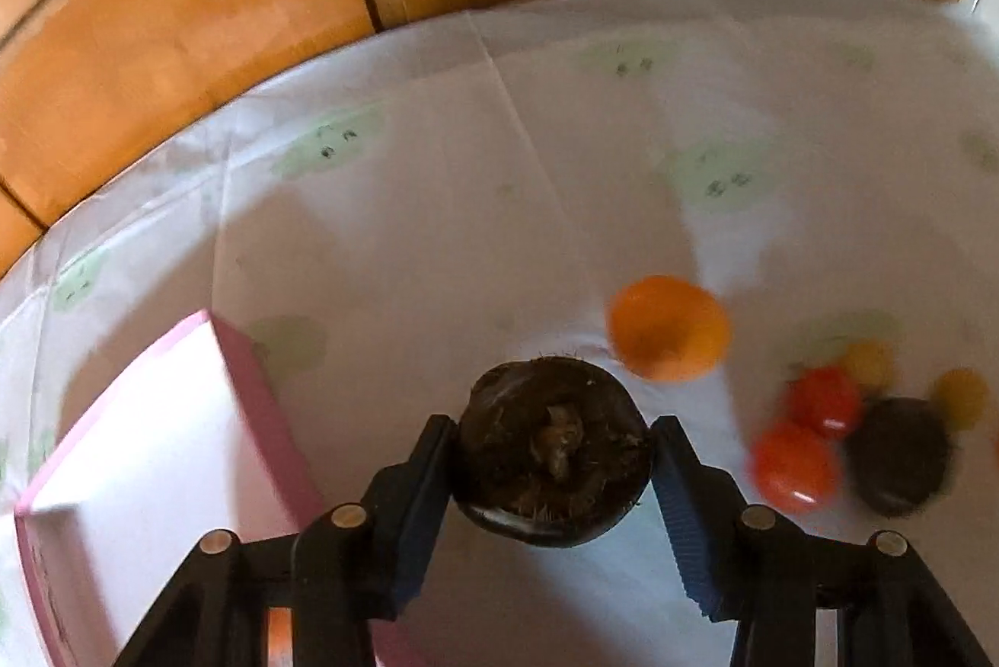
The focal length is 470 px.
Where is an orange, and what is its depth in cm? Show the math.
Pixel: (671, 333)
Edge pixels: (669, 276), (669, 380)
Size in the image = 380 - 276 = 104 px
Real size ≈ 3.2 cm
Distance = focal length · real size / size in the image = 470 · 3.2 / 104 = 14.5 cm
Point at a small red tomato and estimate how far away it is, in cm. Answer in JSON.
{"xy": [793, 467], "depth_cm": 11.9}
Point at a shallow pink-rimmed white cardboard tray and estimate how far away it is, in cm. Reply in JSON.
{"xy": [184, 450], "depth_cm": 13.6}
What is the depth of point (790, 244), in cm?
17.9
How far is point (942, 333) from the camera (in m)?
0.156
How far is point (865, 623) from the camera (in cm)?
4.9
